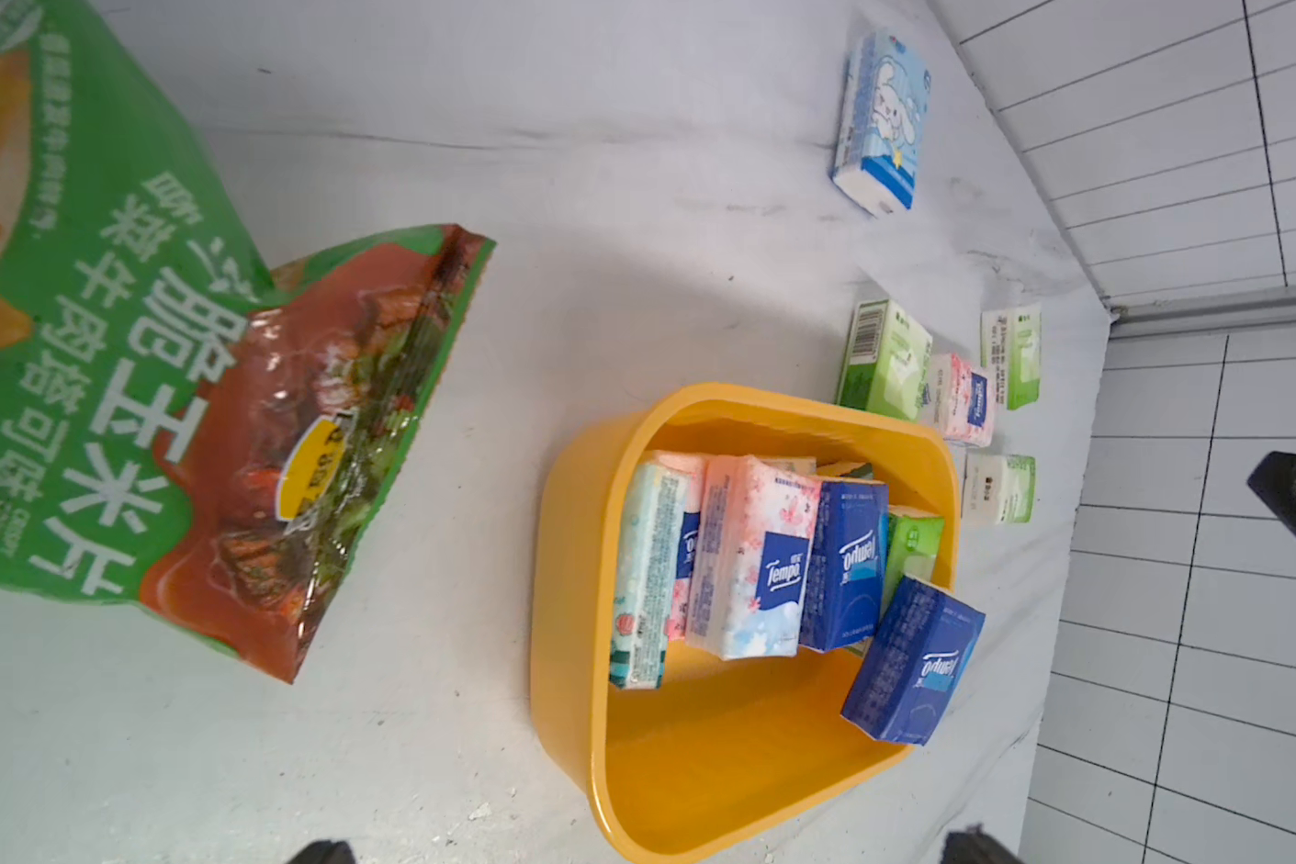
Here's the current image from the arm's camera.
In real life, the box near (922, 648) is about 0.072m long.
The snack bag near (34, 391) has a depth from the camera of 0.119m.
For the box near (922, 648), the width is 0.047m.
